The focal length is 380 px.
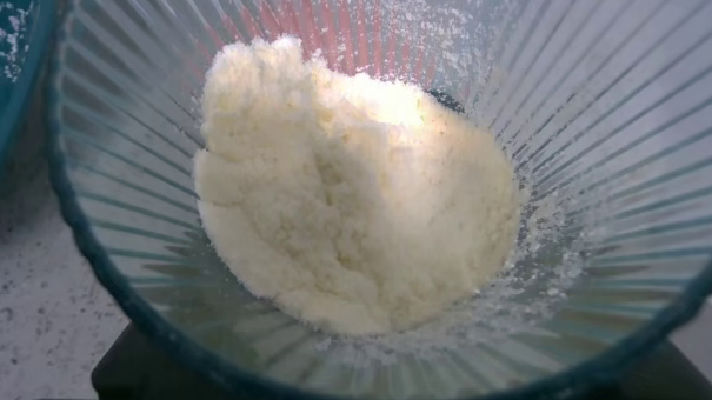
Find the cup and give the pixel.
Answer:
(113, 217)

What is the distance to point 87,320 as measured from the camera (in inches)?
8.45

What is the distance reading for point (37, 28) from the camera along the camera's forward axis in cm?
18.0

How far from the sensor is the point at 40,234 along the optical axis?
216 mm

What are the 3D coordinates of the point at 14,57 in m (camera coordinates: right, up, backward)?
(-0.198, 0.083, -0.216)

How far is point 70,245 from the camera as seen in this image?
0.727 feet

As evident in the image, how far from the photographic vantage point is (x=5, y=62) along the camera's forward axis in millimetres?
215

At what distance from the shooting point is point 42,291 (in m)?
0.209

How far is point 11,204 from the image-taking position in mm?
214

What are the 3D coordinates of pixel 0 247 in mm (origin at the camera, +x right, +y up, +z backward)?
(-198, -27, -205)

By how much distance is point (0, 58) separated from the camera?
215 millimetres
